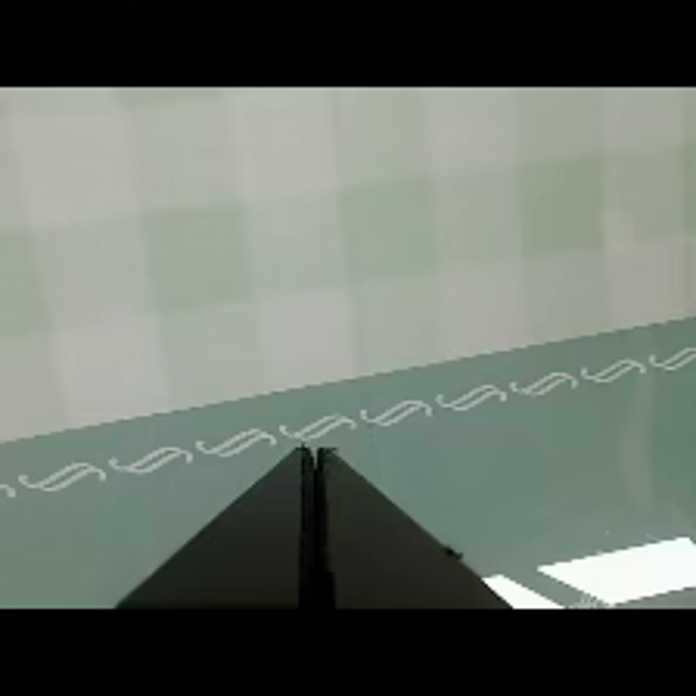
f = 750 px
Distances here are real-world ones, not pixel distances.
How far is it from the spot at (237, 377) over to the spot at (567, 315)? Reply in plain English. roughly 14.9 cm
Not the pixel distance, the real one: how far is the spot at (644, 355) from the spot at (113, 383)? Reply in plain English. approx 23.7 cm
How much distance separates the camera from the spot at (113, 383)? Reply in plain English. Close to 29.3 cm.
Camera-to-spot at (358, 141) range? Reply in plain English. The spot at (358, 141) sits about 29.7 cm away.
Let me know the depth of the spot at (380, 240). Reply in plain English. I'd estimate 30.7 cm.
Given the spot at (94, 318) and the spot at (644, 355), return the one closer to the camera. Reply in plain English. I'd say the spot at (94, 318).
